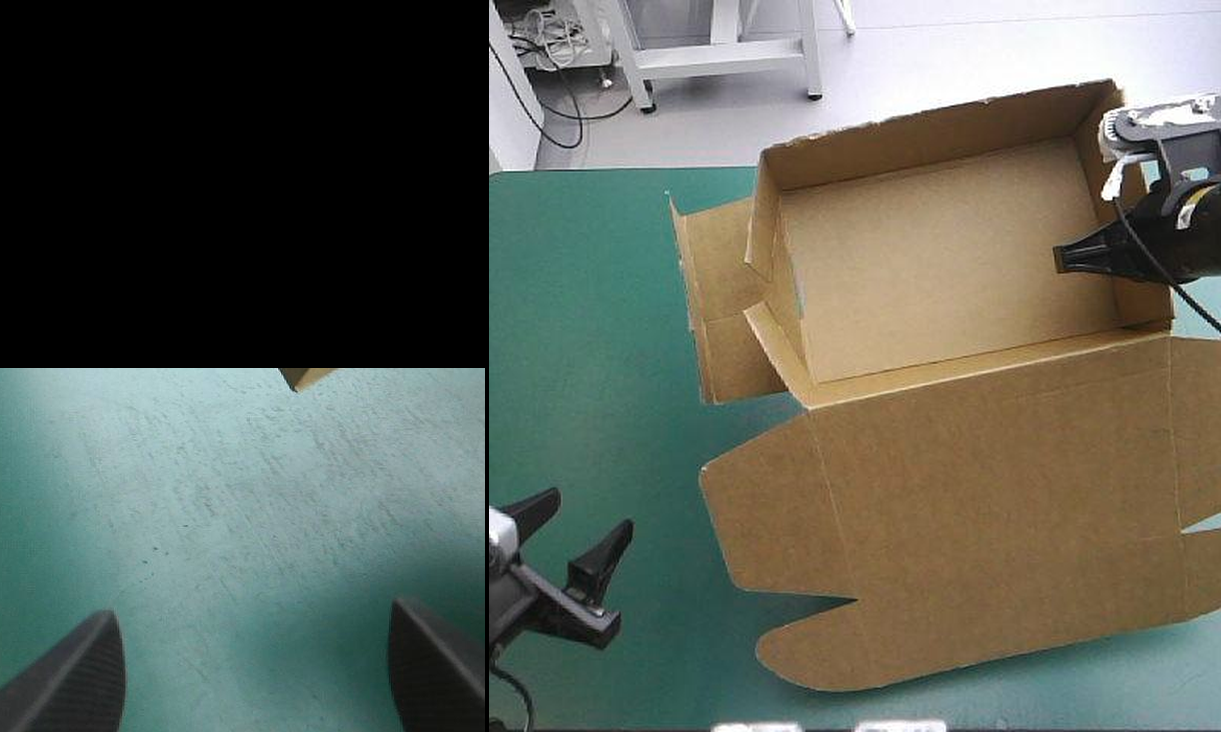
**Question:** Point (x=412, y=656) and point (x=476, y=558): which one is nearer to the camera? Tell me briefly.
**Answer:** Point (x=412, y=656).

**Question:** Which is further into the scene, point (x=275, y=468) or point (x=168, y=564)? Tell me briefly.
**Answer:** Probably point (x=275, y=468).

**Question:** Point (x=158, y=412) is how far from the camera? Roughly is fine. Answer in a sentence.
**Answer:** That's 50 centimeters.

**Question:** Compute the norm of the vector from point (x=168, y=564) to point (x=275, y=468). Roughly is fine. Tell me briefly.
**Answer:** Somewhere around 13 centimeters.

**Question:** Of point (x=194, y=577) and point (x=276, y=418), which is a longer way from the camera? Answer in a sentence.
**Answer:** I think point (x=276, y=418).

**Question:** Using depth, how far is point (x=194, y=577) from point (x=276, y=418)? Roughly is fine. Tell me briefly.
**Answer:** ~19 centimeters

